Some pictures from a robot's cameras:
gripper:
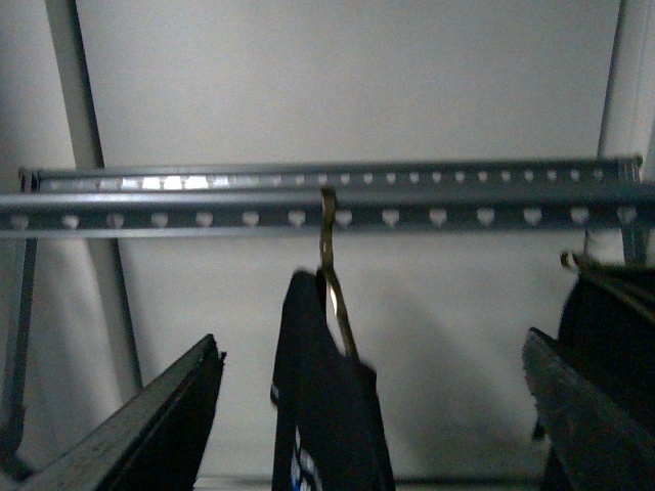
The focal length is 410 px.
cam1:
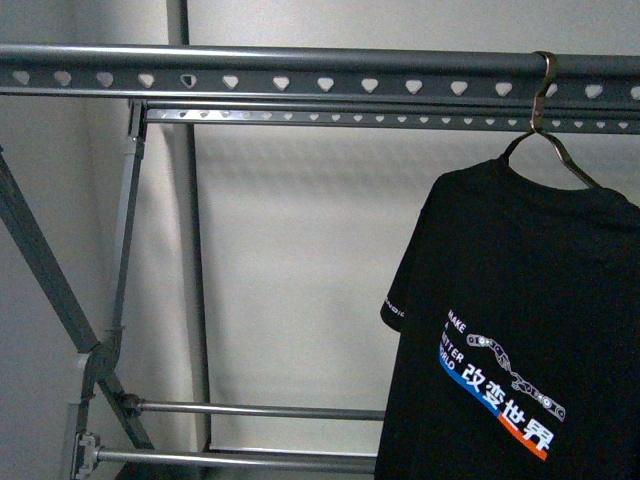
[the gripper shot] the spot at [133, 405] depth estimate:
74 mm
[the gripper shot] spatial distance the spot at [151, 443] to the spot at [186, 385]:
13 mm
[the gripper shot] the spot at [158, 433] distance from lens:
70 mm
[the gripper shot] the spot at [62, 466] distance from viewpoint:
62 mm
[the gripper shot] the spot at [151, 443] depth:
68 mm
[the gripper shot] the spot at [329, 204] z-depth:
452 mm
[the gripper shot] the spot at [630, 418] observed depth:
68 mm
